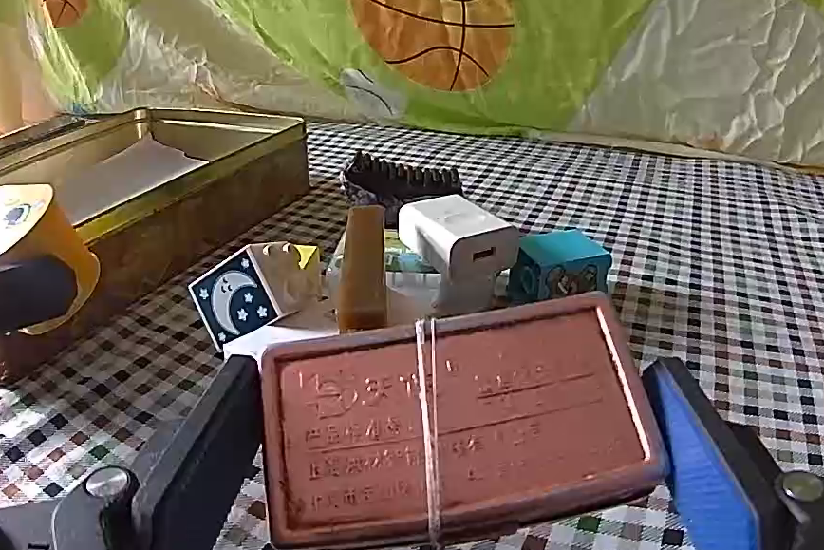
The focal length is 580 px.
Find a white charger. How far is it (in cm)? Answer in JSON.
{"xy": [453, 233], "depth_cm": 24.9}
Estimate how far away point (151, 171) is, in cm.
44.2
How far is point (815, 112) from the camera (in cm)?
44.2
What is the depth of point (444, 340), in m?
0.111
